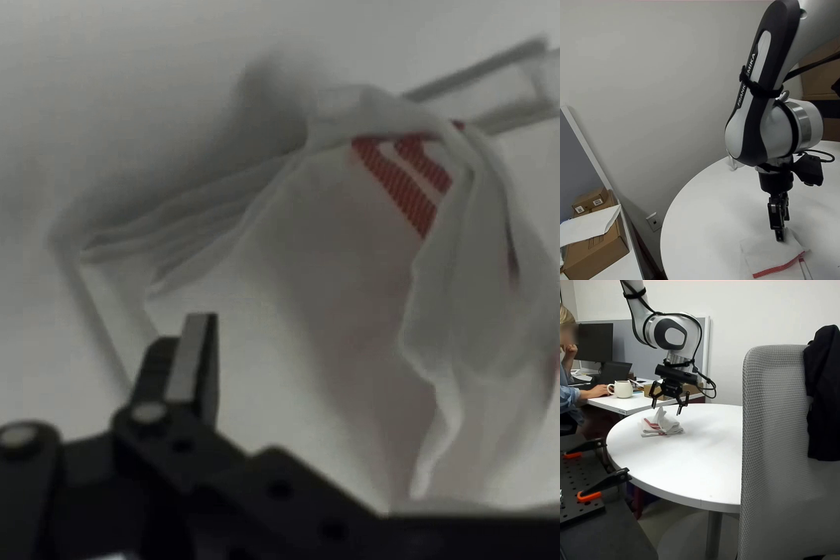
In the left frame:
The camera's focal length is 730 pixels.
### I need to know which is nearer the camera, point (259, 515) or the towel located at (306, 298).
Point (259, 515)

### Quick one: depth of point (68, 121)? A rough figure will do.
About 0.22 metres

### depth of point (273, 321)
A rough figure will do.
About 0.21 metres

